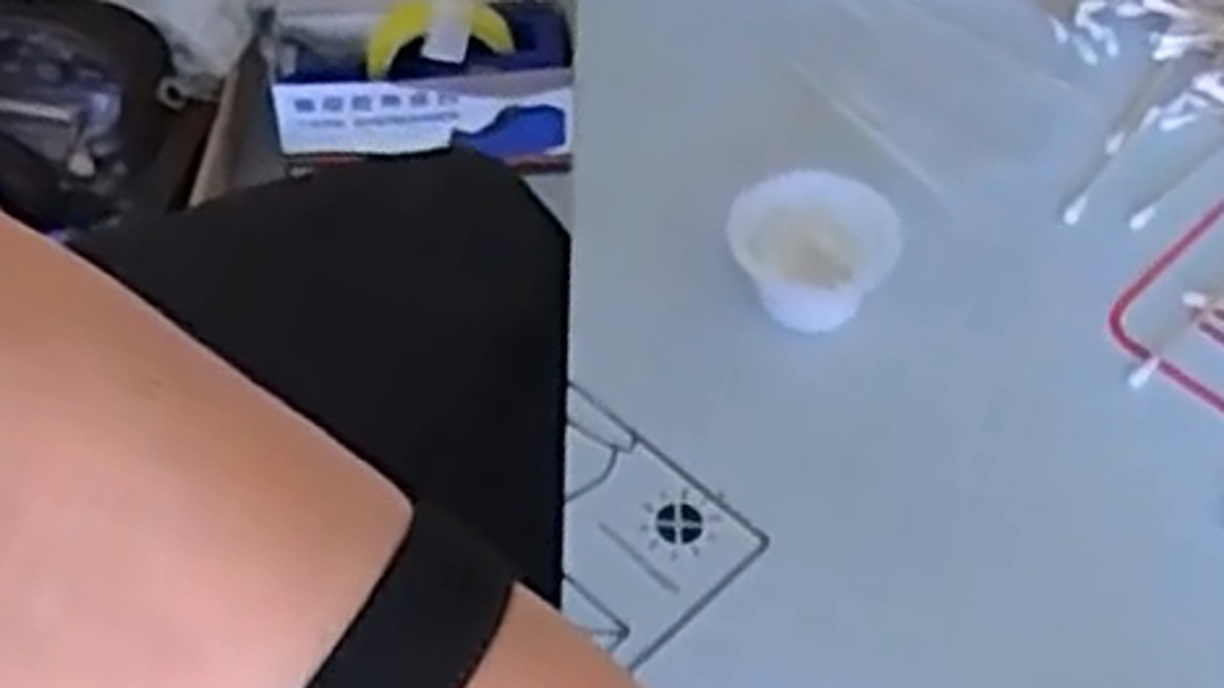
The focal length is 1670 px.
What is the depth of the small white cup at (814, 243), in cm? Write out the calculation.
Edges: (726, 241), (903, 241)
True size ≈ 5.7 cm
Size in pixels = 903 - 726 = 177 px
Distance from the camera = focal length · true size / size in pixels = 1670 · 5.7 / 177 = 53.8 cm
